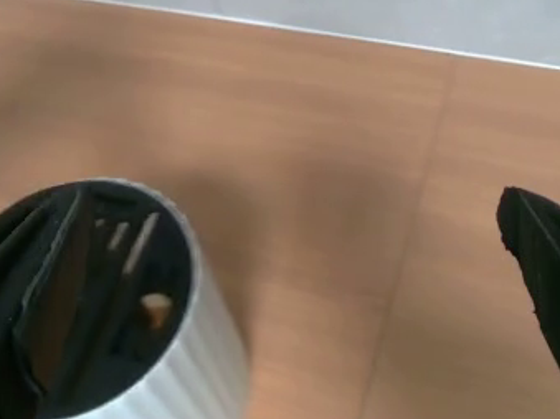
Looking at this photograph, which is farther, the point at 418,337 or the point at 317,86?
the point at 317,86

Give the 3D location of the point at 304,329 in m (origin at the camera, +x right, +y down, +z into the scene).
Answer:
(0.021, 0.104, 0.474)

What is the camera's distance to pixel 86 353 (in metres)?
0.26

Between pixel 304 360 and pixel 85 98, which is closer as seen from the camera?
pixel 304 360

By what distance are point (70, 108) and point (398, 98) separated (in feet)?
1.30

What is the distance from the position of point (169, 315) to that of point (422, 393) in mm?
257

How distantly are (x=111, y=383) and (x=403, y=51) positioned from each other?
1.785ft

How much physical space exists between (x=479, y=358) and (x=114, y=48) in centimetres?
58.7

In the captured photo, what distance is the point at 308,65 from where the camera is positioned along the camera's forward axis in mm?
668

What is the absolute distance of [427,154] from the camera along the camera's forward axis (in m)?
0.58

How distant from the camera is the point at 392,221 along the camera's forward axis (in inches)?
20.97

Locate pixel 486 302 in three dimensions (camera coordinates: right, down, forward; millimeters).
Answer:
(180, 82, 480)

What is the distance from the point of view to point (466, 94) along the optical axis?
0.62 metres

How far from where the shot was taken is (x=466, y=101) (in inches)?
24.33

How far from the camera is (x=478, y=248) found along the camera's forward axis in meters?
0.51

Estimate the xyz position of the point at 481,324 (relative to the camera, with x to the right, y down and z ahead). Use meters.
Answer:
(0.172, 0.098, 0.469)

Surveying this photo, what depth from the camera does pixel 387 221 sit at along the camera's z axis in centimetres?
53.3

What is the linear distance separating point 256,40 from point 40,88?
0.944ft

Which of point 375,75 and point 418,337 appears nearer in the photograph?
point 418,337

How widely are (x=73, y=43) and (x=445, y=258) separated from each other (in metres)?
0.57

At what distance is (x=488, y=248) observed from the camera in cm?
51.3
